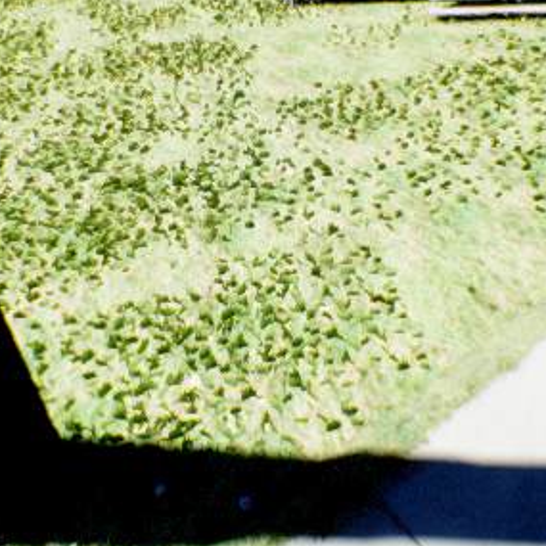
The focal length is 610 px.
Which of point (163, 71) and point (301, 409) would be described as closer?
point (301, 409)

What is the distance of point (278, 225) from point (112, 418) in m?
2.59

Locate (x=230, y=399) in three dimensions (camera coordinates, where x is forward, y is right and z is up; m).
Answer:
(4.56, -0.31, -0.85)

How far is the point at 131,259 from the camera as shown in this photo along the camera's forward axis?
5.89 meters

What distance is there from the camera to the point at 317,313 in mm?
5191

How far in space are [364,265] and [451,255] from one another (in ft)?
2.59

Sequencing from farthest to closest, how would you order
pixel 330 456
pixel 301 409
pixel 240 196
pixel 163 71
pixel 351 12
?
pixel 351 12 → pixel 163 71 → pixel 240 196 → pixel 301 409 → pixel 330 456

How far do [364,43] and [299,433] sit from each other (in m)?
7.94

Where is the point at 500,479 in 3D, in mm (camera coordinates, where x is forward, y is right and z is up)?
(3903, 1312, -1149)

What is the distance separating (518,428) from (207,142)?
5030 millimetres

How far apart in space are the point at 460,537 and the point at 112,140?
6.19 meters

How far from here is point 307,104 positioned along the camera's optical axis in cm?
848

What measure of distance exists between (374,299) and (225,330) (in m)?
1.26

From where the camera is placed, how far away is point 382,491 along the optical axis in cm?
388

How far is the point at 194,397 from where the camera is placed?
454cm

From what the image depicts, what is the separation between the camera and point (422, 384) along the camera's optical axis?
4586 mm

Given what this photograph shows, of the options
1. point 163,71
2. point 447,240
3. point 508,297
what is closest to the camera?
point 508,297

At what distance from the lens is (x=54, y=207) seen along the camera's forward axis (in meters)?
6.70

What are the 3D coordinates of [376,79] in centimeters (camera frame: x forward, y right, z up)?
(904, 157, 298)

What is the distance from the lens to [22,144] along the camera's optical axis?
26.3 feet

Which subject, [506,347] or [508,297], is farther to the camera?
[508,297]

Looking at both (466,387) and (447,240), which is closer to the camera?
(466,387)

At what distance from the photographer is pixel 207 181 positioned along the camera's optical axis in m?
6.96
